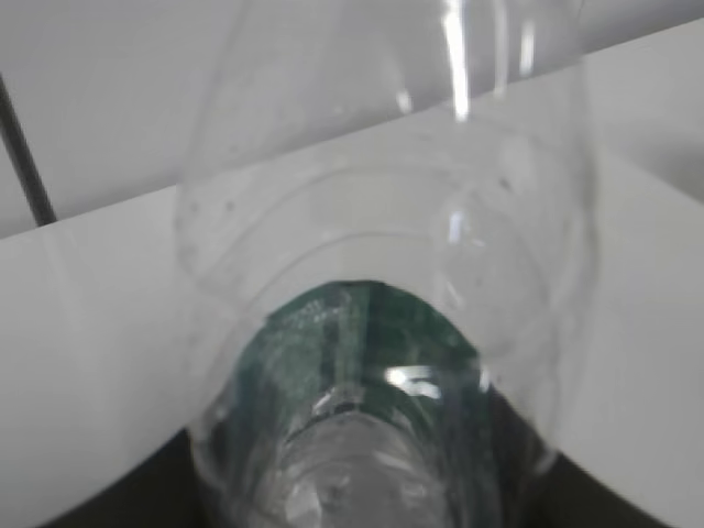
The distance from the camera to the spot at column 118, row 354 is 203 mm.
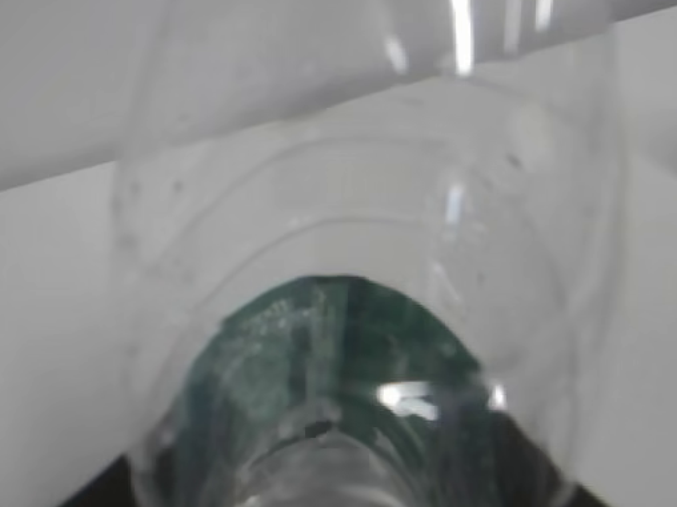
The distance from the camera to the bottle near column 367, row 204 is 280 mm.
